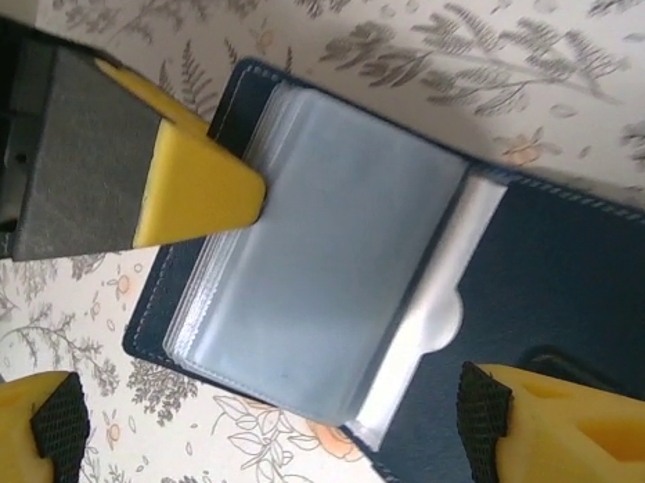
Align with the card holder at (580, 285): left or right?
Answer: right
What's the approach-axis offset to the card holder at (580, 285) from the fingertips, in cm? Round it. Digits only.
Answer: 5
